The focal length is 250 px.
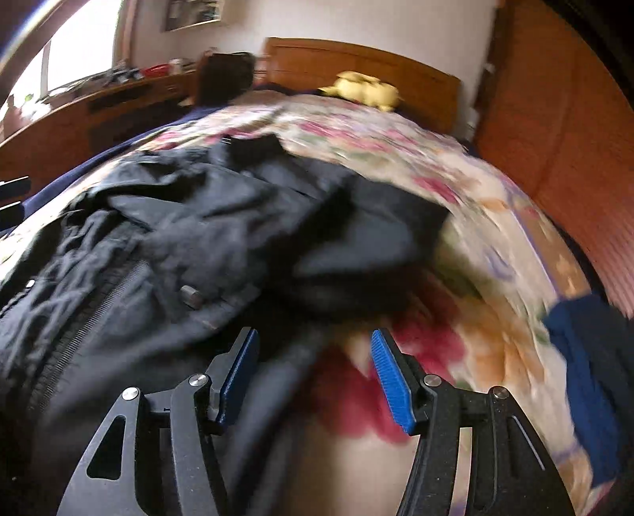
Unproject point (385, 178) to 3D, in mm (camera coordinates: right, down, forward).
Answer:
(150, -175, 522)

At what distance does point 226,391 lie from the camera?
0.213ft

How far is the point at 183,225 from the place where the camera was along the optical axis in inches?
9.51

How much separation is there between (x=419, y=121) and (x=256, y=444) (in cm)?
184.3

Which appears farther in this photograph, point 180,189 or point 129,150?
point 129,150

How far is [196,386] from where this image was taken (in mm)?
63

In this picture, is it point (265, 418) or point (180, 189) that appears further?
point (180, 189)

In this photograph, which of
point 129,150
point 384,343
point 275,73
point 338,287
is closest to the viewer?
point 384,343

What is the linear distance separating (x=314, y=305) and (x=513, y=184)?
78.6cm

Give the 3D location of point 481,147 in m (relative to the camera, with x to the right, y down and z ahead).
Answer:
(0.971, -0.665, 1.149)

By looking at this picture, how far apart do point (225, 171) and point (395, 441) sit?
372 millimetres

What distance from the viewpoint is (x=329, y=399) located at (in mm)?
167

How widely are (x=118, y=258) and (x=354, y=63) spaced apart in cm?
178.8

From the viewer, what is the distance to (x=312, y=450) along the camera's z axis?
13.6cm

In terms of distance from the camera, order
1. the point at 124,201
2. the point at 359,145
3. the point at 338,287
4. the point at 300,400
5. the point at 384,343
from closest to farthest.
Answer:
the point at 384,343 → the point at 300,400 → the point at 338,287 → the point at 124,201 → the point at 359,145

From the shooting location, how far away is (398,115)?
1260mm

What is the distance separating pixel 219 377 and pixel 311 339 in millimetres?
123

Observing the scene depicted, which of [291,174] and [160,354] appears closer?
[160,354]

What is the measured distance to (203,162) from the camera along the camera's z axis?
425mm

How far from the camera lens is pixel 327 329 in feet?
0.67

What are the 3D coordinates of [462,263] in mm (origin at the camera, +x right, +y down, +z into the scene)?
(216, 6, 328)

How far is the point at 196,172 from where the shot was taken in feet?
1.07

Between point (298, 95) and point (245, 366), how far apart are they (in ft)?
5.10
